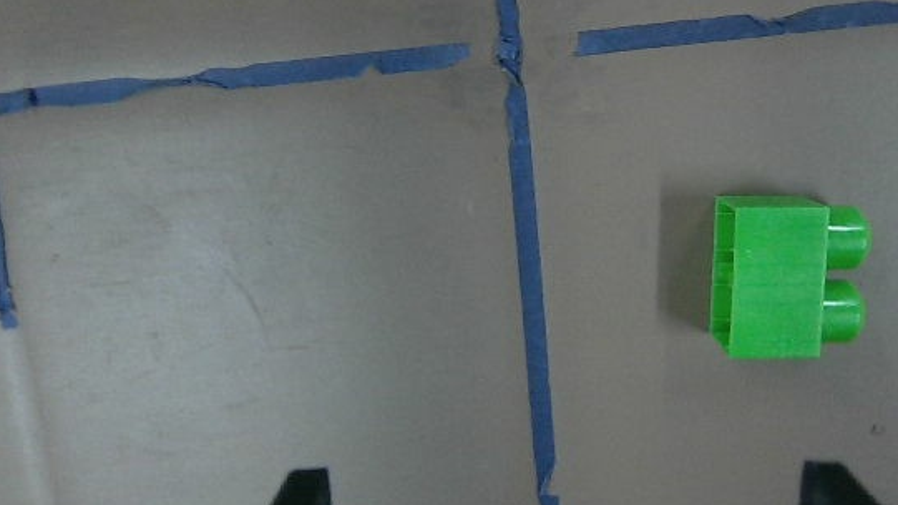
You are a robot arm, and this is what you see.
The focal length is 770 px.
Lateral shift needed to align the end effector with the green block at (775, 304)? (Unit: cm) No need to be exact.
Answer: About 10 cm right, I think.
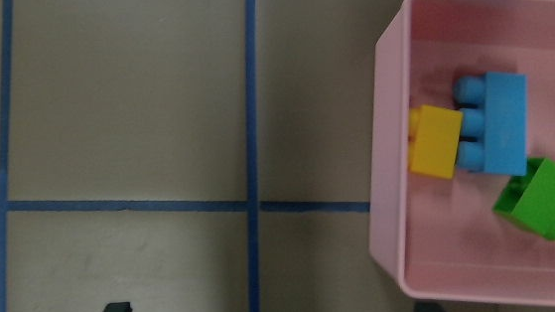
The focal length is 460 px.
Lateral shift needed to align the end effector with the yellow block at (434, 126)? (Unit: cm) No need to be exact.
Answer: About 16 cm right, I think.
